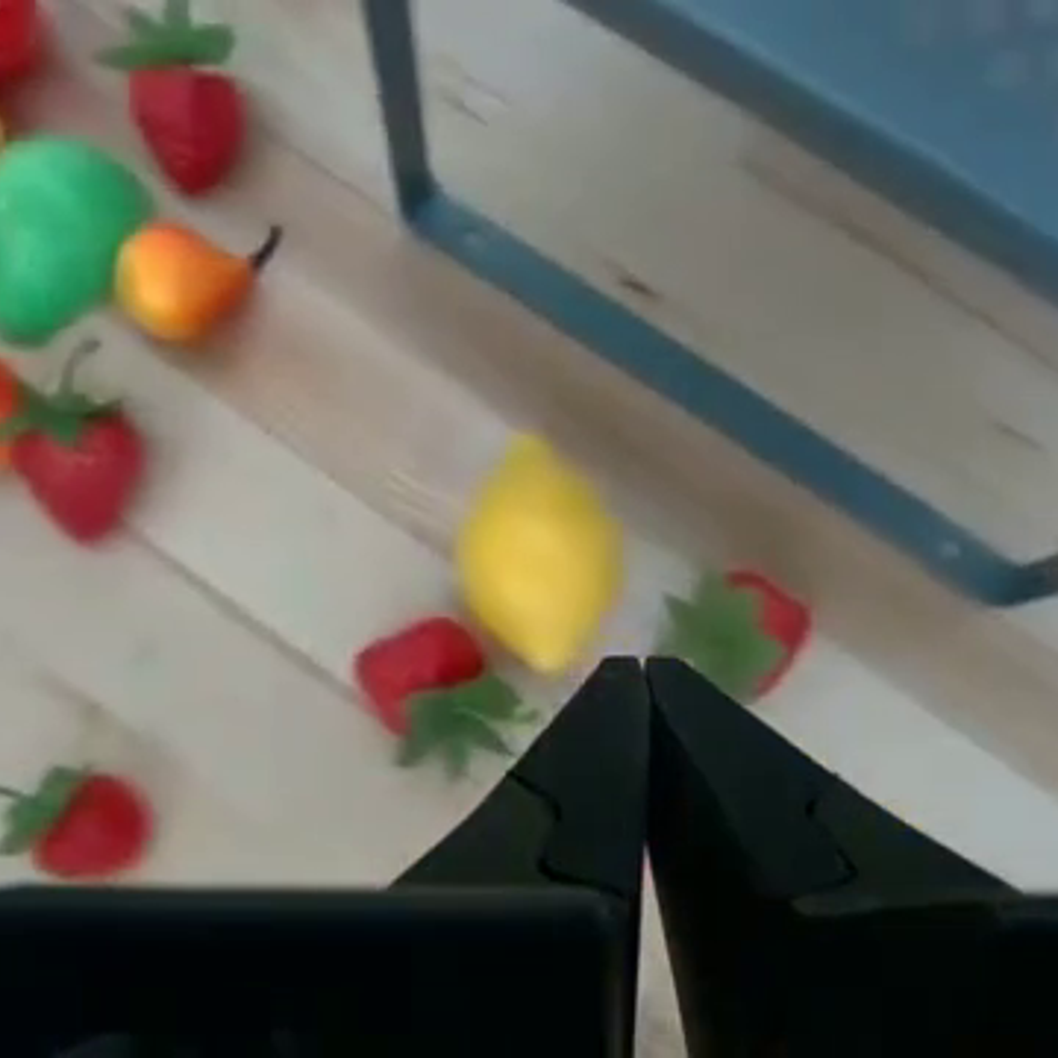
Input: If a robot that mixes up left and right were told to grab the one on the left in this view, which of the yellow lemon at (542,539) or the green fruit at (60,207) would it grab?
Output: the yellow lemon
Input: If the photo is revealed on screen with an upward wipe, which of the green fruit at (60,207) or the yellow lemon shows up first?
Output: the yellow lemon
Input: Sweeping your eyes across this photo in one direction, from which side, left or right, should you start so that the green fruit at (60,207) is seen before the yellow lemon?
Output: left
